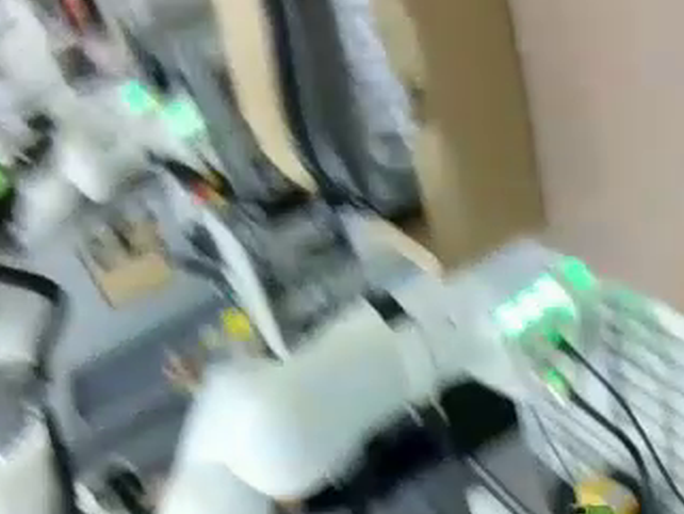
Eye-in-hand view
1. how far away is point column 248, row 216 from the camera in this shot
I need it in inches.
93.0 in
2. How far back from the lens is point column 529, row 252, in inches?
31.4 in
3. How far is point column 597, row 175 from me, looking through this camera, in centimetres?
43.9 cm
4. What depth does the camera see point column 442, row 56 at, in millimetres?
426 mm
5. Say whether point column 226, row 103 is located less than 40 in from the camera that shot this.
no
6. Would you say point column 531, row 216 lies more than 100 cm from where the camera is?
no
